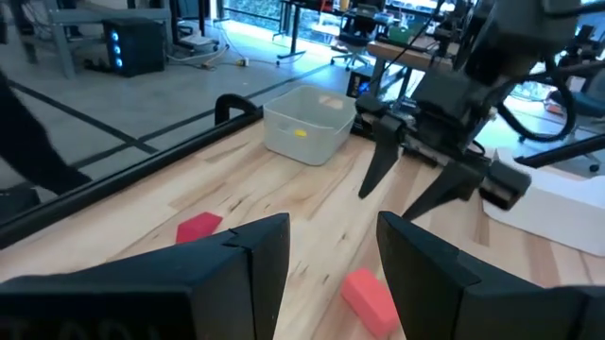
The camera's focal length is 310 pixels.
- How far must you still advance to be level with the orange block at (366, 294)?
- 6.1 in
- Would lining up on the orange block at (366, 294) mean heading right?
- yes
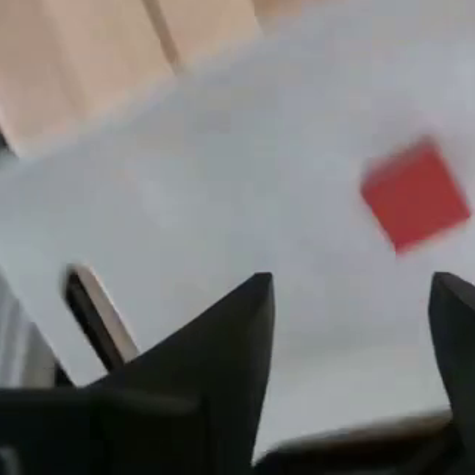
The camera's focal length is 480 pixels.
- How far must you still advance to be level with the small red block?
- 3.5 in
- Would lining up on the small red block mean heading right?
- yes
